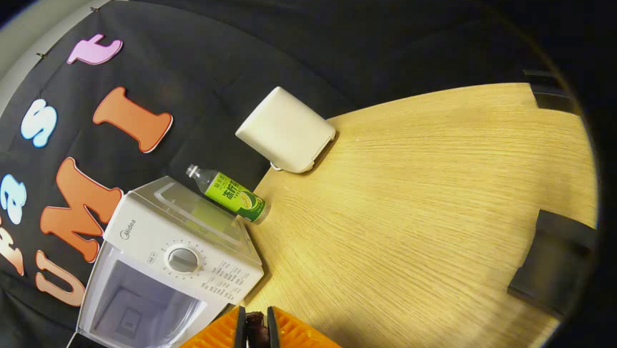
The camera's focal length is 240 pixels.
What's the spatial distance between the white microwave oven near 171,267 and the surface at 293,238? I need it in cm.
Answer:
17.6
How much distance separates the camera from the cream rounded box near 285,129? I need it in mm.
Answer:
369
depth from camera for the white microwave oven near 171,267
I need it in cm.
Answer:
21.9
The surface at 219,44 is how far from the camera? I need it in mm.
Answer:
655
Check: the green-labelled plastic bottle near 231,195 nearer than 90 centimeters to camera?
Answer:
yes
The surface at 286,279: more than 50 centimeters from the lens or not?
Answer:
no
